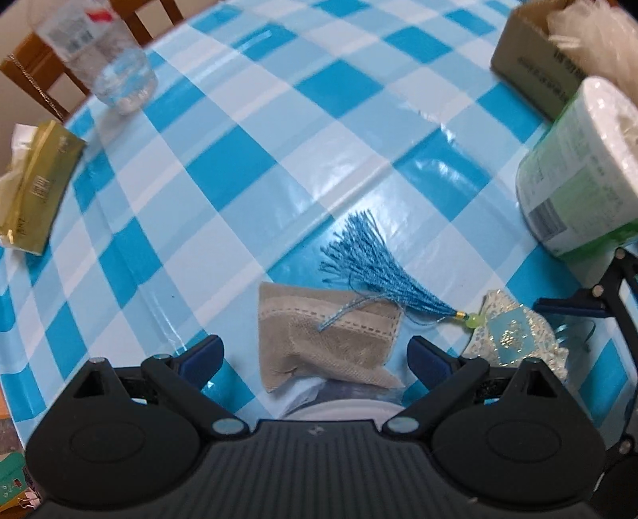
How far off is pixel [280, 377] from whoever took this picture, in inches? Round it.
6 inches
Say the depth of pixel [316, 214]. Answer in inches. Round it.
8 inches
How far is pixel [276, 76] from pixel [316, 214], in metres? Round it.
0.14 metres
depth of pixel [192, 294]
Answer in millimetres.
190 millimetres
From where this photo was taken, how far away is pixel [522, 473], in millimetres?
37 millimetres
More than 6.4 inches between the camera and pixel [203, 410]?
Nope
